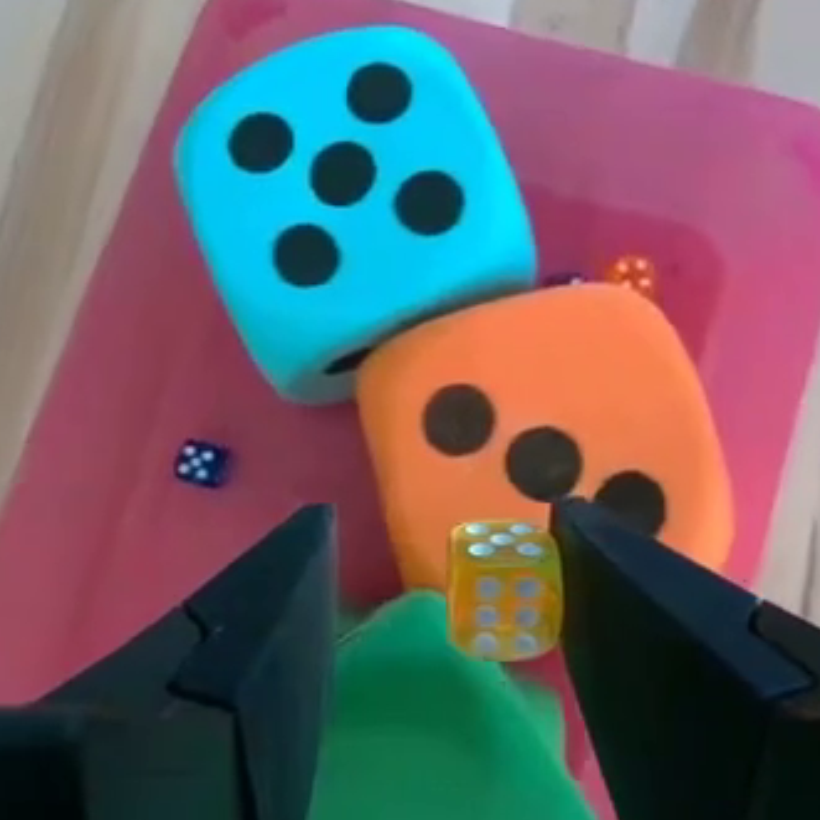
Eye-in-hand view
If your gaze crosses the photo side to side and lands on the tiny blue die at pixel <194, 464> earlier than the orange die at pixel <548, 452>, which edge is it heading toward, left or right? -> right
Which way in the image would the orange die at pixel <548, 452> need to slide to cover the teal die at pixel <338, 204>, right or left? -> left
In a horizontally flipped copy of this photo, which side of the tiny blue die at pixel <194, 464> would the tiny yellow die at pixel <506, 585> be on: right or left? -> left
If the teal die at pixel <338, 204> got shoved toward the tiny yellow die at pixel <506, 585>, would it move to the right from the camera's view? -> yes
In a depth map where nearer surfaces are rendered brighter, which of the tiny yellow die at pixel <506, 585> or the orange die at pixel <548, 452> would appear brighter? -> the tiny yellow die
